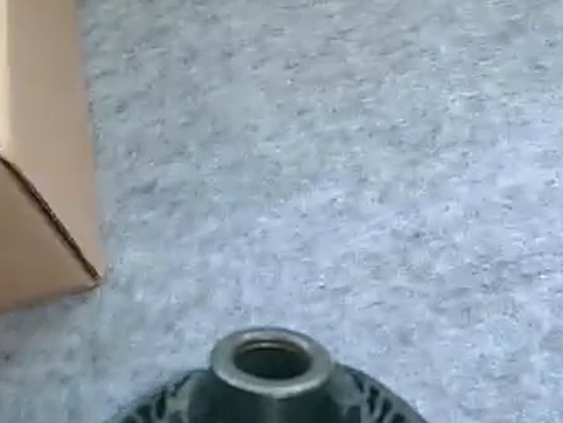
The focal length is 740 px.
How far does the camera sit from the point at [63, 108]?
24.7 cm

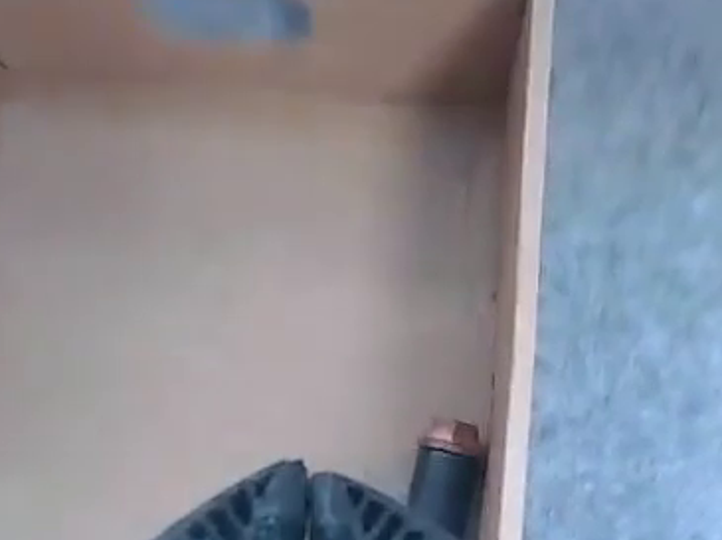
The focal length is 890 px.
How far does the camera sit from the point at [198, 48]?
27.9 cm

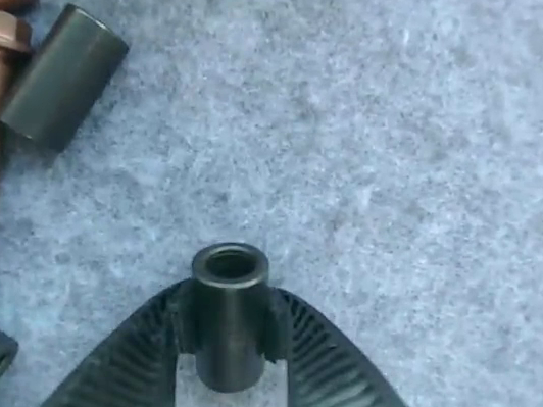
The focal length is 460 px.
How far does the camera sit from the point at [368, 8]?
13.0 cm

